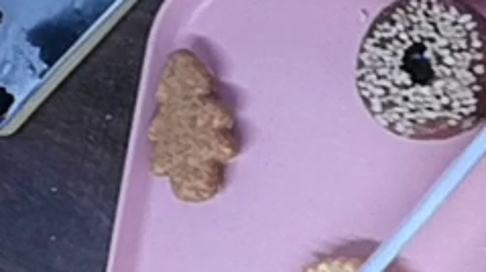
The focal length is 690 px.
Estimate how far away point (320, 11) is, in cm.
23.8
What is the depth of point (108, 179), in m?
0.288
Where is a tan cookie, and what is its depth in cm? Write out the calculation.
Pixel: (190, 132)
Edges: (182, 50), (200, 200)
Size in the image = √((200 − 182)² + (200 − 50)²) = 151 px
Actual size ≈ 5.5 cm
Distance = focal length × actual size ÷ size in the image = 690 × 5.5 ÷ 151 = 25.1 cm
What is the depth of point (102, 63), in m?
0.302
